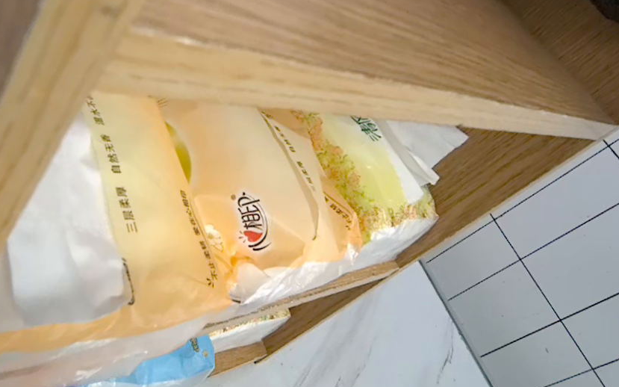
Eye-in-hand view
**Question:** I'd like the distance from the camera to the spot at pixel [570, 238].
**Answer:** 74.9 centimetres

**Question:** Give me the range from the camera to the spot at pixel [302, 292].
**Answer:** 28.5 centimetres

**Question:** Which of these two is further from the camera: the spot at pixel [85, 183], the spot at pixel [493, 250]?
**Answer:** the spot at pixel [493, 250]

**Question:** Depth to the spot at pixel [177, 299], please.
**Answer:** 17.2 centimetres

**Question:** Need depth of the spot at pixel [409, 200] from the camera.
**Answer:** 31.8 centimetres

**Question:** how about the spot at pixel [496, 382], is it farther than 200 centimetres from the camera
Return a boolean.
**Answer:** false

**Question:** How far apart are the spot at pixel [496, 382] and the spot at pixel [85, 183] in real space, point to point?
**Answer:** 76.6 centimetres

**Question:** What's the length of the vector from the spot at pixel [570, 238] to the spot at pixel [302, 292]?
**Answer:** 56.8 centimetres

